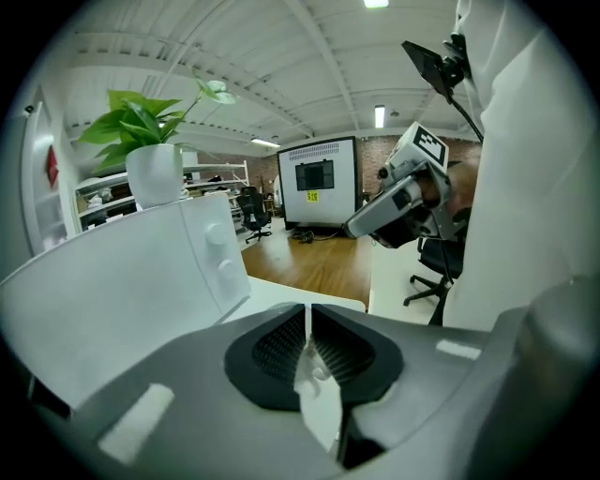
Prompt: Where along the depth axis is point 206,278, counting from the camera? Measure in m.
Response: Approx. 0.225 m.

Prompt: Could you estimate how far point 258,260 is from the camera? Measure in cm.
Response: Approx. 57.7 cm.

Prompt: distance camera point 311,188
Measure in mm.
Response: Approx. 697 mm.

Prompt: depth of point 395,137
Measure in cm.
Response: Approx. 314.6 cm.

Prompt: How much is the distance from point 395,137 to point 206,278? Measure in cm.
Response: Approx. 507.1 cm.

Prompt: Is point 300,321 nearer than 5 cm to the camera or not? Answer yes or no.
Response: No.

